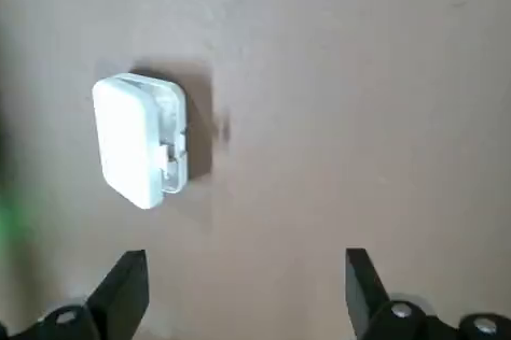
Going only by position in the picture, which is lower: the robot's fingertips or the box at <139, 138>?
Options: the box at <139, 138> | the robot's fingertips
the robot's fingertips
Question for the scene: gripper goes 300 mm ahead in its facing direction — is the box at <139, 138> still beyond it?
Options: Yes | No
No
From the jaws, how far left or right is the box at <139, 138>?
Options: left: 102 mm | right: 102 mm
left: 102 mm
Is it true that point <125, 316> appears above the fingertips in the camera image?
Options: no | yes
no
